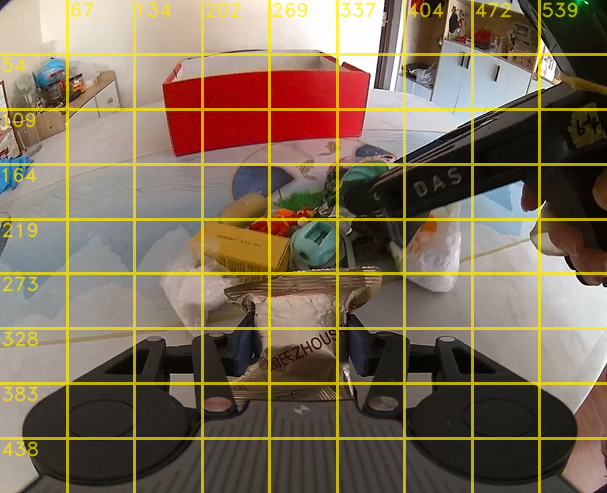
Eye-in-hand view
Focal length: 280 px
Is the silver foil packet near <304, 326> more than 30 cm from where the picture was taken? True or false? False.
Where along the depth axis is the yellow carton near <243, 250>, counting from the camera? About 19.7 cm.
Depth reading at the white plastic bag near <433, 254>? About 18.2 cm.
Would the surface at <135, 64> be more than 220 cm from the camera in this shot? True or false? False.
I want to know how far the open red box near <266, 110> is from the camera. About 34.1 cm.
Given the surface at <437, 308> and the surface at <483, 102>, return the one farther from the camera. The surface at <483, 102>.
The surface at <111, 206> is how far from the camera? About 27.9 cm.
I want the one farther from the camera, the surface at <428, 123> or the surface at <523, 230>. The surface at <428, 123>.
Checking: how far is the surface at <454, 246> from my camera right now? About 18.5 cm.
